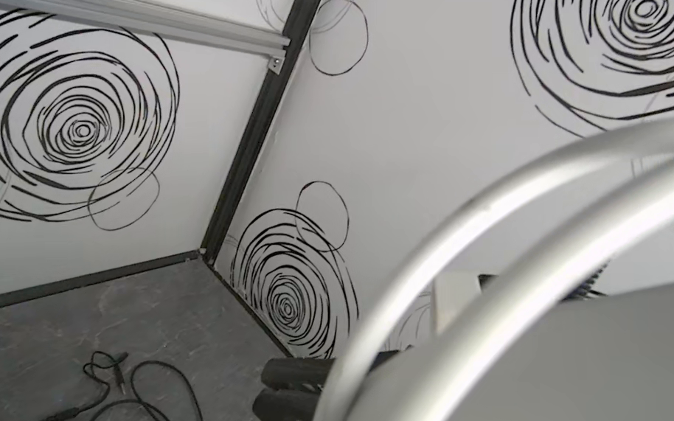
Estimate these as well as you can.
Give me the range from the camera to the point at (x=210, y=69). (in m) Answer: About 0.777 meters
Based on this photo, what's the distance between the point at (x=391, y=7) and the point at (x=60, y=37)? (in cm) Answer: About 45.6 centimeters
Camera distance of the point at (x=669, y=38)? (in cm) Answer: About 56.1 centimeters
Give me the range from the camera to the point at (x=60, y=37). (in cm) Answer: About 58.5 centimeters
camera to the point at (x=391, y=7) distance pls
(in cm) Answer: About 75.3 centimeters
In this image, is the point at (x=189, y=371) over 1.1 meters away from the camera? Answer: No
